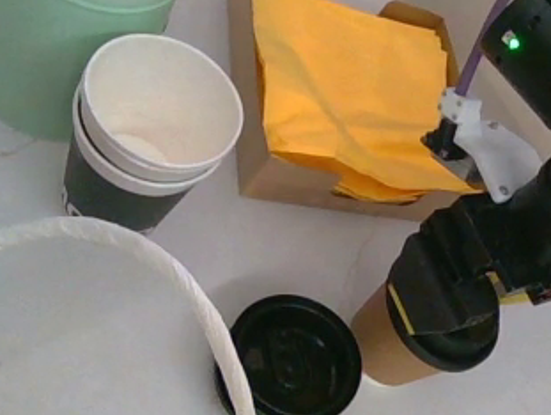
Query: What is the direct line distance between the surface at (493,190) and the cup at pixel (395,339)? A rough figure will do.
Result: It's about 124 millimetres.
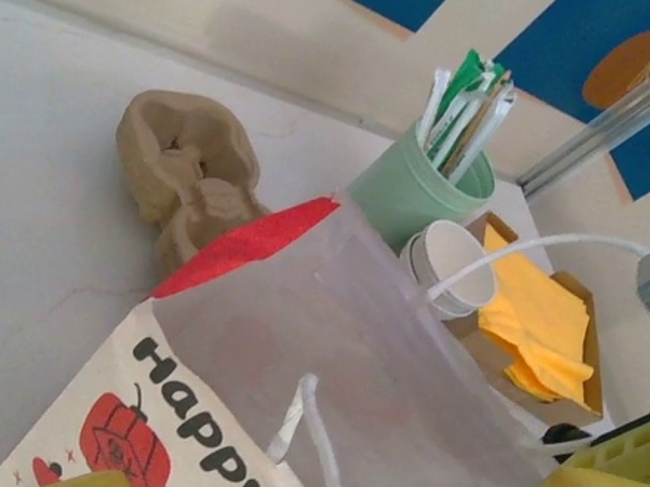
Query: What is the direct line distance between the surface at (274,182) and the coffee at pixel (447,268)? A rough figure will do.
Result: It's about 223 millimetres.
